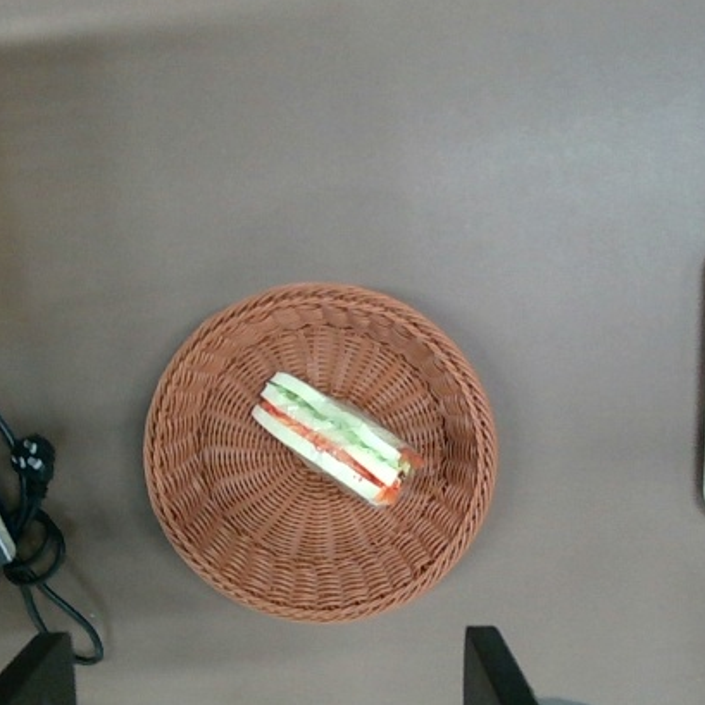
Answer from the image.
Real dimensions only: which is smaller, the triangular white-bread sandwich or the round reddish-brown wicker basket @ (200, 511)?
The triangular white-bread sandwich.
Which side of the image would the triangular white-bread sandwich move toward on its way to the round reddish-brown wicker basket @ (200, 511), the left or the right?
Left.
